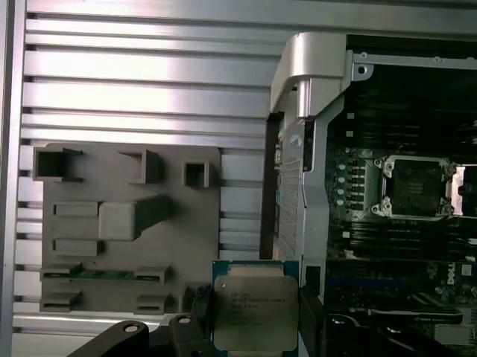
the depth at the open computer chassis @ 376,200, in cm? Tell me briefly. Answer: The camera is separated from the open computer chassis @ 376,200 by 34.8 cm.
